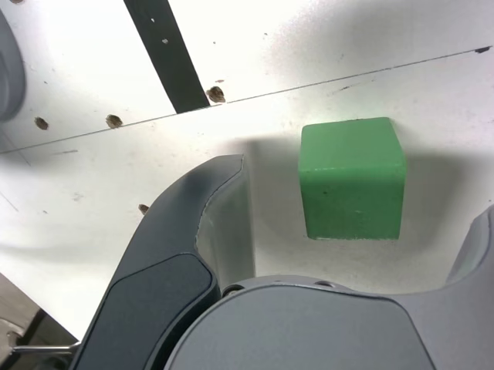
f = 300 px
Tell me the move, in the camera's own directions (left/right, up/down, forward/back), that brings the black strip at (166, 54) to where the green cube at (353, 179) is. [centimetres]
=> 7.7 right, 6.0 down, 3.1 back
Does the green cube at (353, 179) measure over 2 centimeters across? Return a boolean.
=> true
